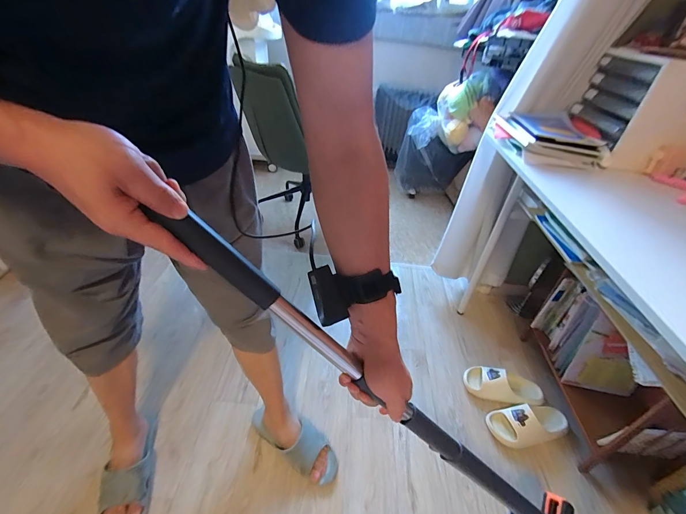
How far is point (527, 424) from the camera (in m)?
1.01
